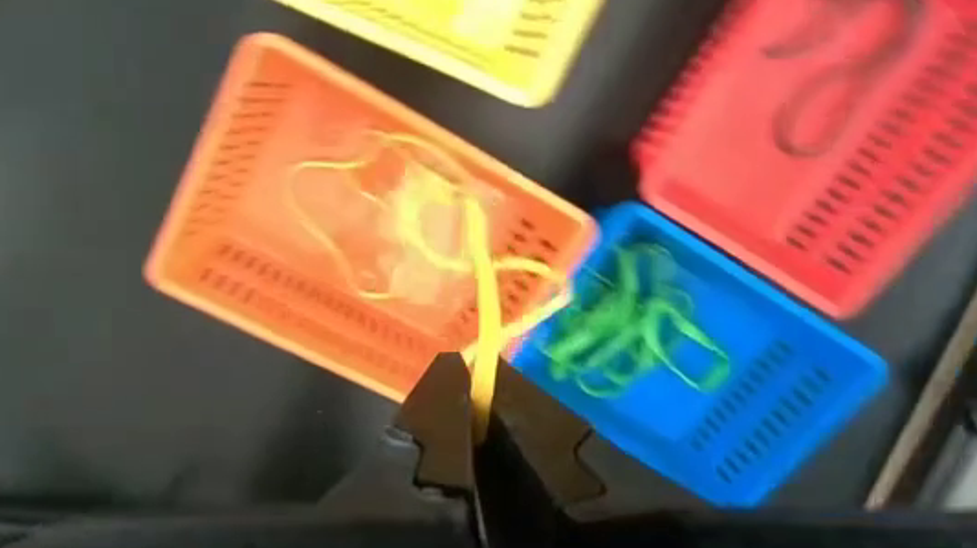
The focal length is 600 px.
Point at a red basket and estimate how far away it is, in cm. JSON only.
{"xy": [814, 147], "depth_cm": 28.3}
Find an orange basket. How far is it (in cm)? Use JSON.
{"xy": [272, 213], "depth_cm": 28.9}
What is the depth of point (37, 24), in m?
0.26
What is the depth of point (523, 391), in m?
0.09
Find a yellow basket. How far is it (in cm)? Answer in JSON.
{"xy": [484, 17], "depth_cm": 25.8}
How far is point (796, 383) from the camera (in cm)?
29.7
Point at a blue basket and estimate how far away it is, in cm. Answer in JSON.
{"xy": [728, 438], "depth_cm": 31.7}
